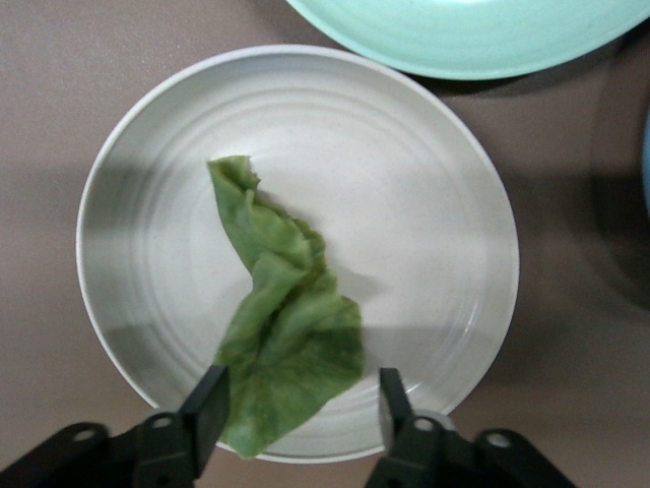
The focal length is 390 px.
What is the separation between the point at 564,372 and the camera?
8.14 inches

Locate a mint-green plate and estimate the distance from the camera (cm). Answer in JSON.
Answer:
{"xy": [477, 31], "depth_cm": 15.2}

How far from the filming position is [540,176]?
178mm

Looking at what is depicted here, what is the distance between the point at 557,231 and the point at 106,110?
0.22m

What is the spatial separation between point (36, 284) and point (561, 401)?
293 mm

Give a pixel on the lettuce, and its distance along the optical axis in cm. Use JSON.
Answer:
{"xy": [279, 345], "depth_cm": 18.0}

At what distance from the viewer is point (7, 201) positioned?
0.20 metres

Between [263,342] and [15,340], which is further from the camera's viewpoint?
[15,340]

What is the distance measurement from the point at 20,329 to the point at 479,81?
0.27 metres

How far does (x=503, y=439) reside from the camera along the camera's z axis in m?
0.10

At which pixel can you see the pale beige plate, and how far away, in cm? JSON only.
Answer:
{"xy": [456, 203], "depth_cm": 17.0}

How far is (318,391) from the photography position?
19.1 centimetres

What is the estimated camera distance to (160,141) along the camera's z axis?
6.69 inches

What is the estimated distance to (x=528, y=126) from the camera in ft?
0.56

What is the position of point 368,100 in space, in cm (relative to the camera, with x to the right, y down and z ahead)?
(1.6, -6.0, 16.0)

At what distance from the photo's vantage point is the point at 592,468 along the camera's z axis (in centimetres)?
22.5

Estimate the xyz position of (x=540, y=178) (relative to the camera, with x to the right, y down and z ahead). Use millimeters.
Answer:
(97, -32, 178)

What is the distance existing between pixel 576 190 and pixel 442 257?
0.07 m

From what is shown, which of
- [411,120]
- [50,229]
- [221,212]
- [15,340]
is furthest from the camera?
[15,340]

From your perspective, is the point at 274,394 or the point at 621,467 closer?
the point at 274,394
